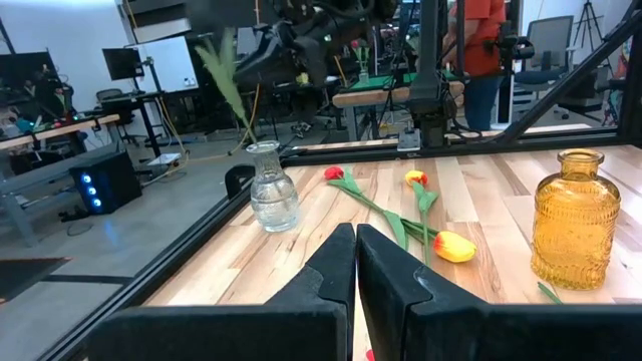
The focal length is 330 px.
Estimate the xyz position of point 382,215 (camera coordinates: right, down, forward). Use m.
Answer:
(0.092, 0.049, 0.511)

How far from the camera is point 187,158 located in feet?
14.32

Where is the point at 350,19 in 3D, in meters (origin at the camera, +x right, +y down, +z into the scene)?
(0.036, -0.229, 0.450)

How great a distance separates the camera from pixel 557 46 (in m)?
3.51

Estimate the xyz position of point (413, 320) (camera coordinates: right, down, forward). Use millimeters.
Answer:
(15, 23, 55)

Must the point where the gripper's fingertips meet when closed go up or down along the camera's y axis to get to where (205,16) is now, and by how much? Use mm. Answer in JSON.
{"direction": "up", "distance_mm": 218}

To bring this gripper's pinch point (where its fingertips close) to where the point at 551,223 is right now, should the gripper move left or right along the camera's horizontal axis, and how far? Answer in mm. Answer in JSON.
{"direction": "right", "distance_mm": 205}

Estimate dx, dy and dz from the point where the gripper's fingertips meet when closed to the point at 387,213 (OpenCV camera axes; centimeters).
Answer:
(8.6, 2.5, 38.5)

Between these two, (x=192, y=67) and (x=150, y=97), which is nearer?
(x=150, y=97)

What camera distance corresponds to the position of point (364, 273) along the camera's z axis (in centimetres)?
8.8

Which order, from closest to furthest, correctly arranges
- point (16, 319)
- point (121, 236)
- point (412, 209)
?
point (412, 209) < point (16, 319) < point (121, 236)

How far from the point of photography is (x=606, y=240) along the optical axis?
28.9 centimetres

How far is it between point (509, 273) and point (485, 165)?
33.8 centimetres

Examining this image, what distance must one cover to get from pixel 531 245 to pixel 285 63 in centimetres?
37.6

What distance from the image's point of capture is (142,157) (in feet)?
13.86

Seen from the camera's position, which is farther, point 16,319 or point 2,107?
point 2,107

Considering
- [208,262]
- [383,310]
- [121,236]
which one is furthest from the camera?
[121,236]

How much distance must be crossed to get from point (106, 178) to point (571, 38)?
4.99 m

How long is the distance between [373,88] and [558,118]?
2.56 m

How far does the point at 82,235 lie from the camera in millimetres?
2703

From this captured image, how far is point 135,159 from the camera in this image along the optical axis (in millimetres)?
4155

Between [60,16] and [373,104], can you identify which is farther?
[60,16]

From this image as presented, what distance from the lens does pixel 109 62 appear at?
334.8cm

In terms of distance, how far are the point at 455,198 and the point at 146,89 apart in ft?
14.39

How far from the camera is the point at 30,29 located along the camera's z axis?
3477 mm

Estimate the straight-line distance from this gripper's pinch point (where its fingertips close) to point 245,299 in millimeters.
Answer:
301

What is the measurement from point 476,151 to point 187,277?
611mm
